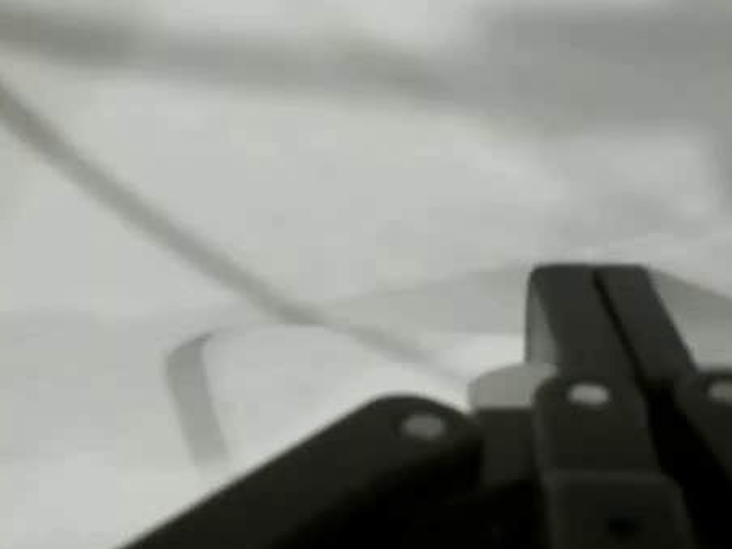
camera distance the spot at (353,279) minus the spot at (685,38): 4.3 cm.
the spot at (146,42) camera distance: 12.7 cm.
camera range to the spot at (462,287): 16.8 cm.
estimated depth of the spot at (162,33): 12.6 cm.
the spot at (583,293) distance from lens: 15.6 cm.
the spot at (302,222) depth from viewpoint: 15.5 cm.
dist the spot at (146,42) to the spot at (583,293): 6.6 cm.
